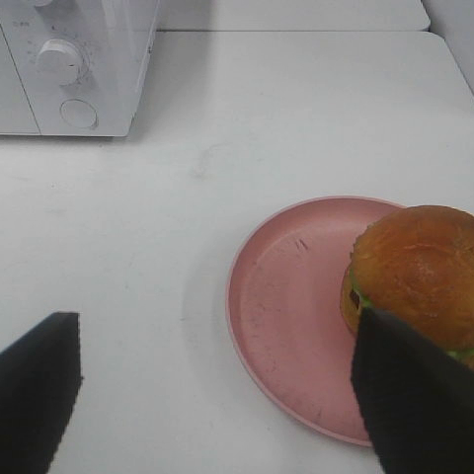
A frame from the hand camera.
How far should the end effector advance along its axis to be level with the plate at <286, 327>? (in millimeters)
226
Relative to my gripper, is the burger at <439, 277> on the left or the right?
right
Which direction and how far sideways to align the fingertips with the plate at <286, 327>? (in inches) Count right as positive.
2.3
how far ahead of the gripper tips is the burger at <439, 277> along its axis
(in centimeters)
14.9
